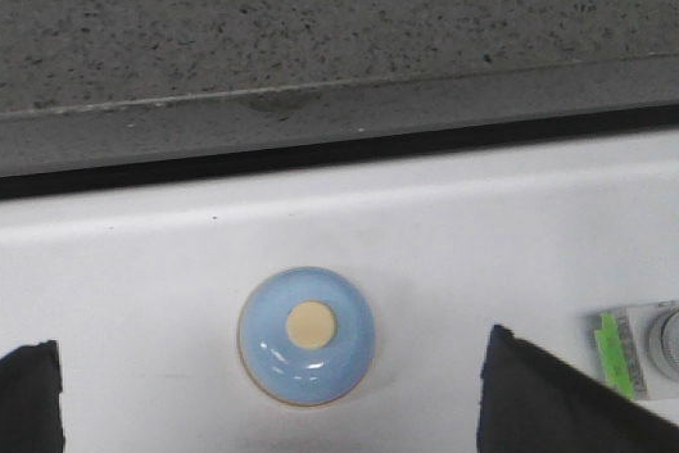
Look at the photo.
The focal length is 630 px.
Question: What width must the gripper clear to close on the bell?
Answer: 2.3 inches

